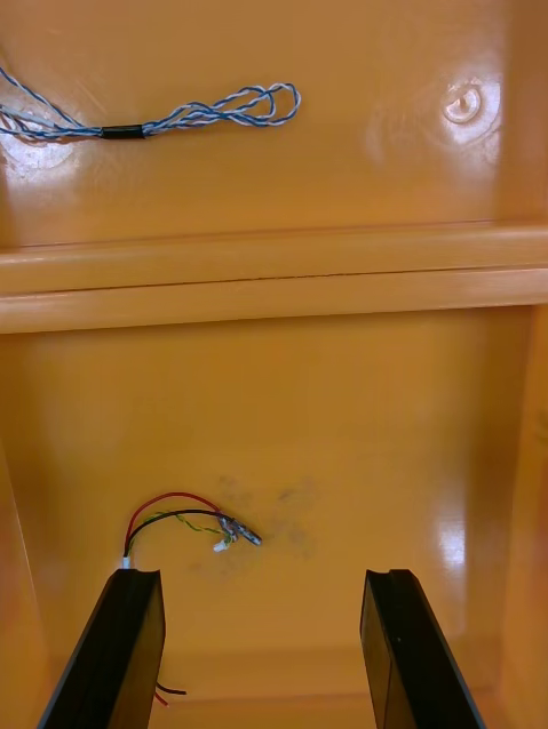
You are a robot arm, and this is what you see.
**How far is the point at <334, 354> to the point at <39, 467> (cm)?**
18.3

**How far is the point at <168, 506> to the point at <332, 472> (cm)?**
9.9

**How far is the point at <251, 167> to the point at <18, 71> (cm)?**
11.8

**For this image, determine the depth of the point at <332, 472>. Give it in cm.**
26.6

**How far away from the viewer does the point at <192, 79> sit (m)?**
0.212

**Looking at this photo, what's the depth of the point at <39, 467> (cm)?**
26.0

